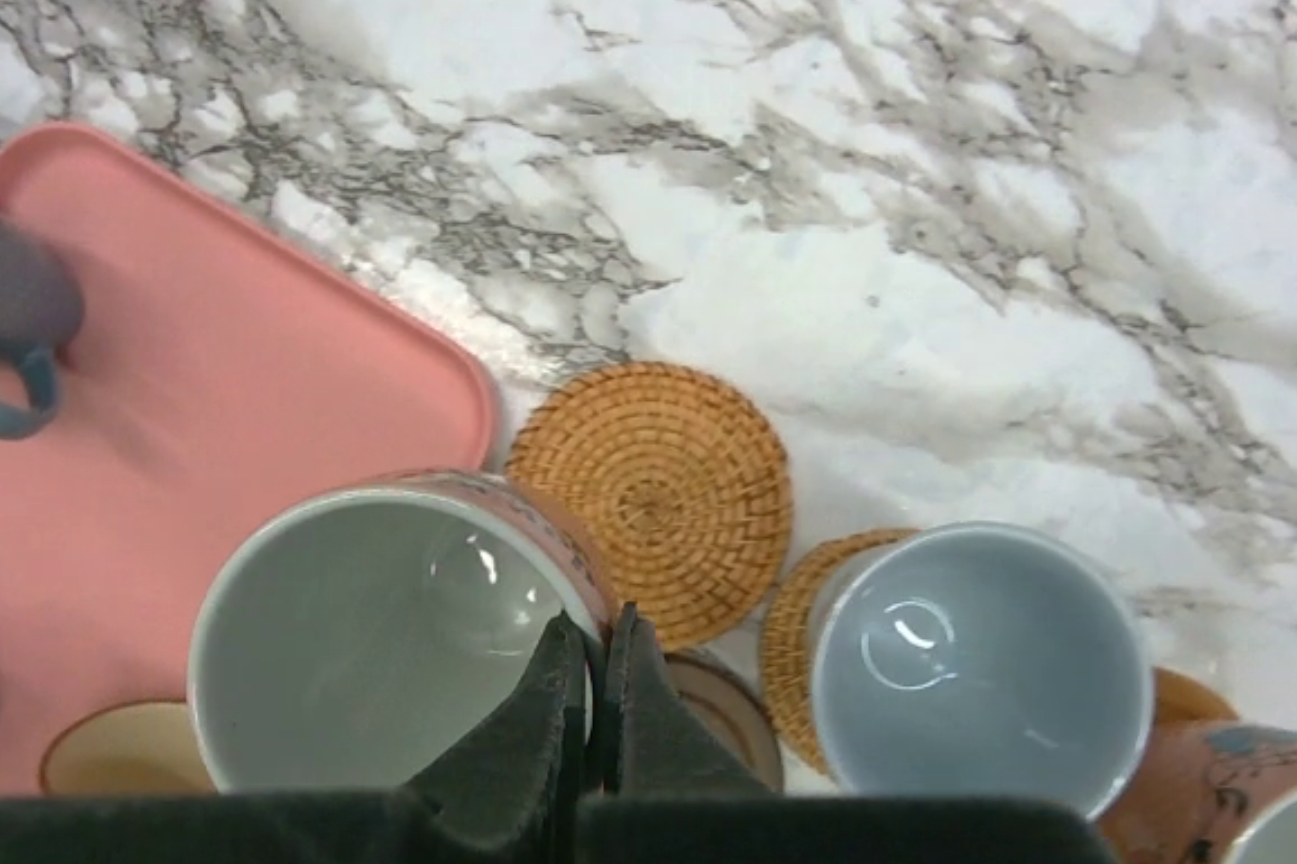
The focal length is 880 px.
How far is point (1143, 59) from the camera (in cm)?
31.5
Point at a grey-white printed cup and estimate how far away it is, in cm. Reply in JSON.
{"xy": [979, 665], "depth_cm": 28.5}
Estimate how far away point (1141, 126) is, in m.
0.32
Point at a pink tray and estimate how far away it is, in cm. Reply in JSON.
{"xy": [241, 380], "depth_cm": 33.4}
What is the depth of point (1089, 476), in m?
0.32
